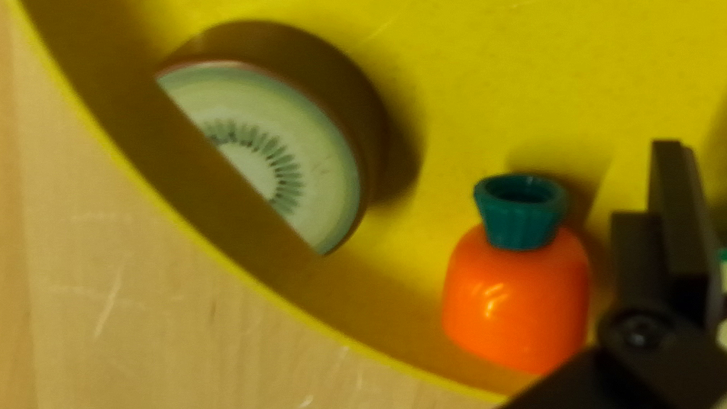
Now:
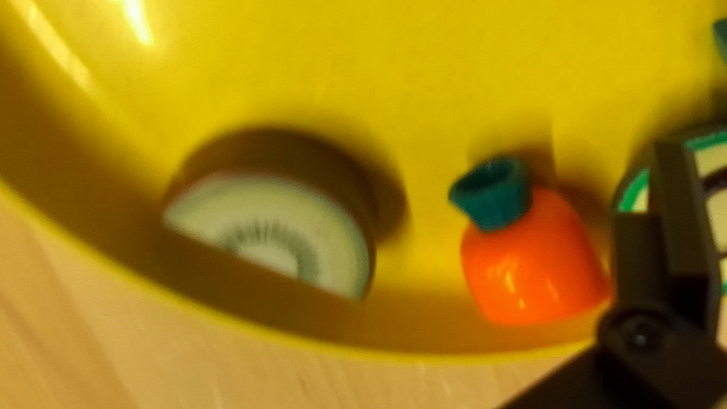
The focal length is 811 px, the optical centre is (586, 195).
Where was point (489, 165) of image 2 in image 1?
[529, 180]
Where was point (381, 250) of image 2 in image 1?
[369, 214]
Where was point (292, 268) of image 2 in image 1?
[268, 191]
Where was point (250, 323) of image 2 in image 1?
[195, 230]
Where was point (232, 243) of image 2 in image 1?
[219, 137]
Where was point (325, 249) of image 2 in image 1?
[314, 187]
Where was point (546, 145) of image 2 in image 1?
[592, 186]
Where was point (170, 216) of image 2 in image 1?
[166, 80]
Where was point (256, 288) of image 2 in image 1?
[218, 196]
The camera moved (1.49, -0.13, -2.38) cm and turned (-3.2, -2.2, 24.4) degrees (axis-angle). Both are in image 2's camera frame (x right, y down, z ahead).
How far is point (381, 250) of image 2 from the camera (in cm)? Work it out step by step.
Same point in image 1: (369, 214)
Lens distortion: small
Corrected for the turn = (369, 214) rotated by (3.2, 2.2, -24.4) degrees = (419, 251)
Parallax in x = 419 − 381 = 38 px
Pixels from centre = 419 − 586 = -167 px
Depth = (focal length × move right − pixels from centre × move ahead) / parallax = (811 × 1.49 − (-167) × (-2.38)) / 38 = (1208.39 − 397.46) / 38 = 810.93 / 38 = 21.3 cm
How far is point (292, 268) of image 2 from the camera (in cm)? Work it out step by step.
Same point in image 1: (268, 191)
Lens distortion: small
Corrected for the turn = (268, 191) rotated by (3.2, 2.2, -24.4) degrees = (320, 271)
Parallax in x = 320 − 292 = 28 px
Pixels from centre = 320 − 586 = -266 px
Depth = (focal length × move right − pixels from centre × move ahead) / parallax = (811 × 1.49 − (-266) × (-2.38)) / 28 = (1208.39 − 633.08) / 28 = 575.31 / 28 = 20.5 cm
